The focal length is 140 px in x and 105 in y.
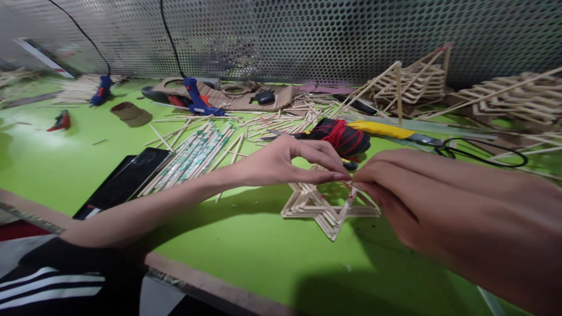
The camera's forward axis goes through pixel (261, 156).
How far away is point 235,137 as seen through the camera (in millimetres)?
320

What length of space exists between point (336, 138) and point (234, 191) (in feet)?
0.69

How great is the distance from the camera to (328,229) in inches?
7.00

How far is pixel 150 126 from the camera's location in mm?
385

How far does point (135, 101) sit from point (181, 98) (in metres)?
0.25

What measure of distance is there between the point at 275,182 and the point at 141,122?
0.46 m

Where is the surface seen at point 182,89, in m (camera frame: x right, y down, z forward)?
(-0.206, -0.233, 0.357)

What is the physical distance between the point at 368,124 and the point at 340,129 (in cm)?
11.6

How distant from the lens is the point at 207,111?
36.8 centimetres

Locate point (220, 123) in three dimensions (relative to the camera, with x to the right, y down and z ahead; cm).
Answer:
(-11.1, -11.5, 36.4)

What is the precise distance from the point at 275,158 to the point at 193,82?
34.7 cm

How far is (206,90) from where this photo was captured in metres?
0.40

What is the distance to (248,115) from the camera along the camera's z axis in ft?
1.24

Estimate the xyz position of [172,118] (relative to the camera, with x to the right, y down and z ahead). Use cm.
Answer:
(-26.0, -14.9, 40.1)

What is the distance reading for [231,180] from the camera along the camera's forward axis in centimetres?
14.5

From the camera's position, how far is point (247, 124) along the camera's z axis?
349 millimetres

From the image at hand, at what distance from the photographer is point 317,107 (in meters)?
0.37
